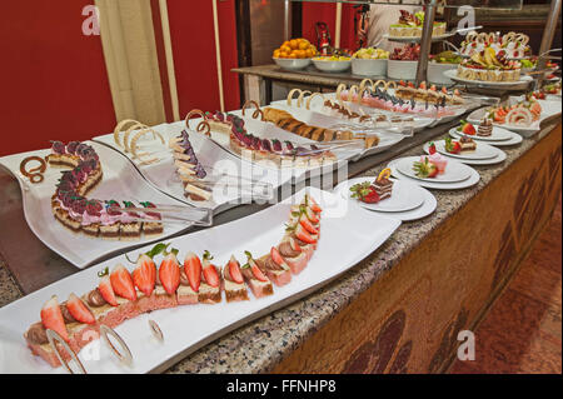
Which is more close to camera, the white china plate stack located at (x=397, y=203) or the layered pastry located at (x=172, y=285)? -> The layered pastry.
Could you tell me the width of the sliced strawberry located at (x=54, y=318)? -> 1.0in.
What's the overall length of the bowl of oranges? -> 7.3in.
